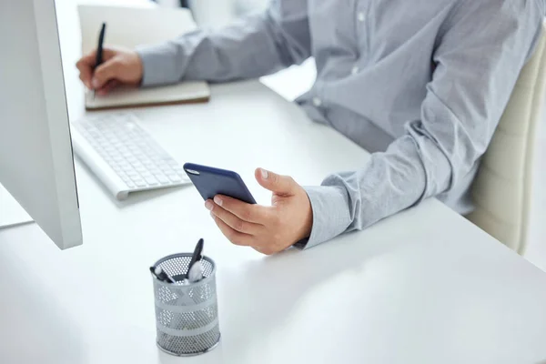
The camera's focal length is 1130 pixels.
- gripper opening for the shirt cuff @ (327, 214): 0.2 feet
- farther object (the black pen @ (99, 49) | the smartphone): the black pen
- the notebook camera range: 7.6 feet
